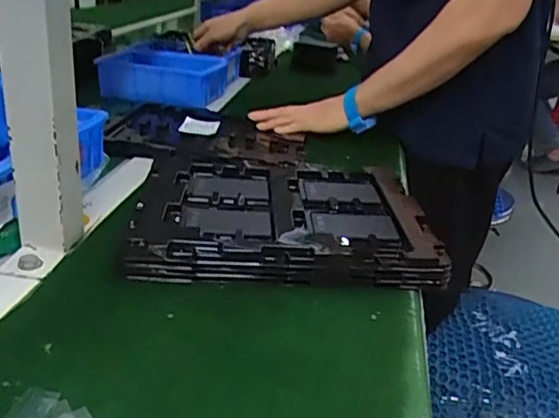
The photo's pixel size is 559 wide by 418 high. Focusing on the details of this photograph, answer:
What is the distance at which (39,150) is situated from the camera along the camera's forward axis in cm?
45.5

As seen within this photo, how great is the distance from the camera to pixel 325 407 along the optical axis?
35.7 cm

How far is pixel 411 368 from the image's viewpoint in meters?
0.396

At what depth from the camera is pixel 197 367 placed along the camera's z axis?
37.7cm

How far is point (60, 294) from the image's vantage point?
17.27 inches

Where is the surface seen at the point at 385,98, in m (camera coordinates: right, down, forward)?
(0.156, -0.162, 0.853)

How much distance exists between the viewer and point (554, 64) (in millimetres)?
2150

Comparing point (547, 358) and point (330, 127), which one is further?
point (547, 358)

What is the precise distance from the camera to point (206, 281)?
0.471 metres

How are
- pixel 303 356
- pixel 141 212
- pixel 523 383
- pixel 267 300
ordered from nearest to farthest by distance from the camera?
pixel 303 356 < pixel 267 300 < pixel 141 212 < pixel 523 383

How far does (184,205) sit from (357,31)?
834 mm

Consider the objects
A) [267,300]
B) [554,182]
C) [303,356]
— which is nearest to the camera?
[303,356]

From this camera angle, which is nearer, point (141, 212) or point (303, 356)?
point (303, 356)

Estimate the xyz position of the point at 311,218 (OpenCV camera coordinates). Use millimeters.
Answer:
(30, 9, 545)

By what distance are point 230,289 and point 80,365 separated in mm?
134

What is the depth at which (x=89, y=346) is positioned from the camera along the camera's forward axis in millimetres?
389

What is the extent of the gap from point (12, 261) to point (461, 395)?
2.217 ft

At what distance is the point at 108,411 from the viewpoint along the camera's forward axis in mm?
340

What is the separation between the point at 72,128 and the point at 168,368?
0.218 m

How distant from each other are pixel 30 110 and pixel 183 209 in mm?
156

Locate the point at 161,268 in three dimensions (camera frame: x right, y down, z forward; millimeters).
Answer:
(-94, 48, 466)

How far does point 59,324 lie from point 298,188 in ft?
0.929

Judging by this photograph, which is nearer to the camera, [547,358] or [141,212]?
[141,212]
